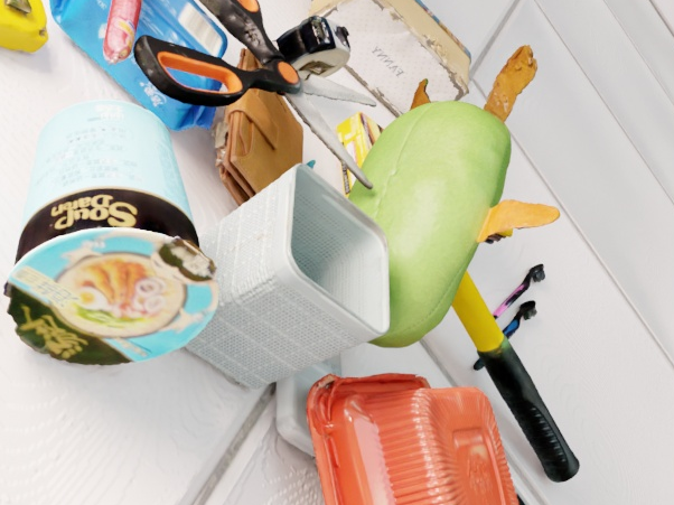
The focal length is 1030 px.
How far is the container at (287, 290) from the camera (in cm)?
64.2
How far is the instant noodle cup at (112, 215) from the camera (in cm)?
56.5
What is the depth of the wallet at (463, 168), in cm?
98.8
